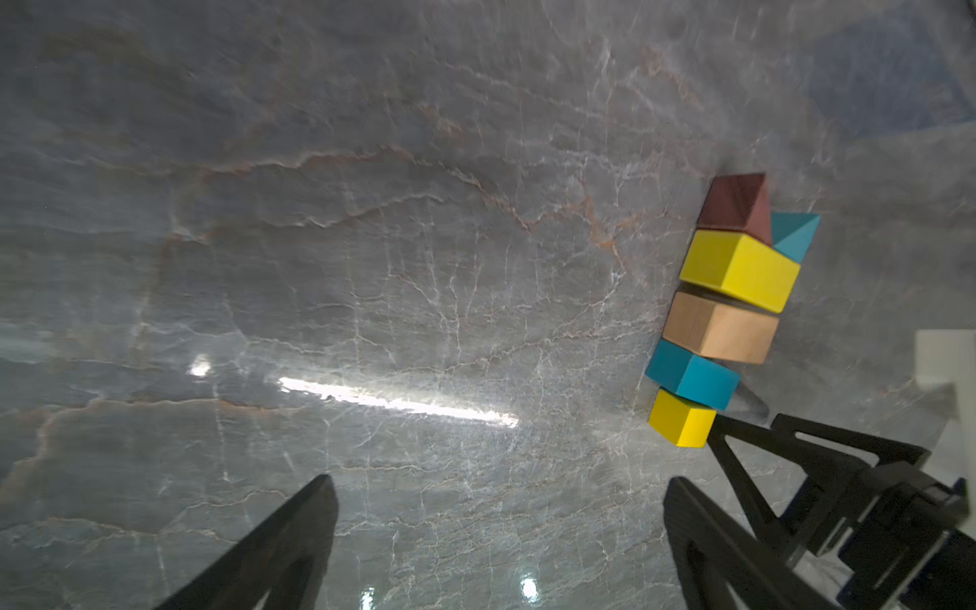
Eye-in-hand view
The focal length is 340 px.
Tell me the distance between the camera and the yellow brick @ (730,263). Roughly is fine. 7 in
